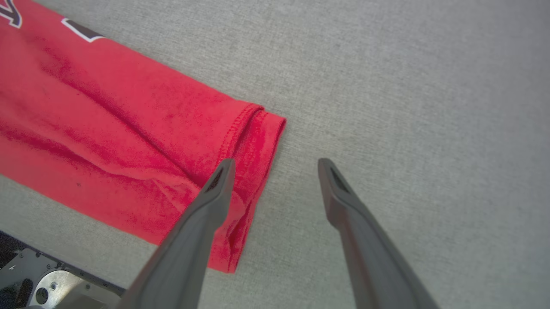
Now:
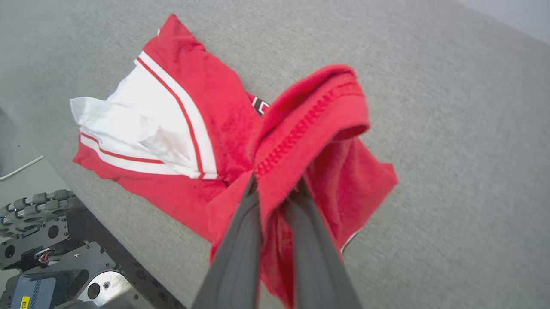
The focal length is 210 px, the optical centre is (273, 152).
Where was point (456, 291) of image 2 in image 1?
[355, 167]
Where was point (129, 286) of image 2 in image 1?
[77, 280]
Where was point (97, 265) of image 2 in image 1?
[38, 270]
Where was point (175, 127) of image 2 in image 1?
out of view
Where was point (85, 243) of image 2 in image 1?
[16, 252]
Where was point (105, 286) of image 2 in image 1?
[53, 287]
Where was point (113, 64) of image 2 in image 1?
out of view
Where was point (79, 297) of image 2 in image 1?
[29, 304]
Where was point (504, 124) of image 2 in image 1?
out of view
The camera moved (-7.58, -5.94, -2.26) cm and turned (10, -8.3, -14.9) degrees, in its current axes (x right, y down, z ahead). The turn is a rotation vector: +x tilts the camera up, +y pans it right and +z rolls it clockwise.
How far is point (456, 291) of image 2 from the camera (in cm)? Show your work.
In image 1: (355, 167)
Lens distortion: too large to triangulate
Estimated depth ≈ 16.2 cm
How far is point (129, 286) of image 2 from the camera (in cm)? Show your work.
In image 1: (77, 280)
Lens distortion: too large to triangulate
Estimated depth ≈ 38.5 cm
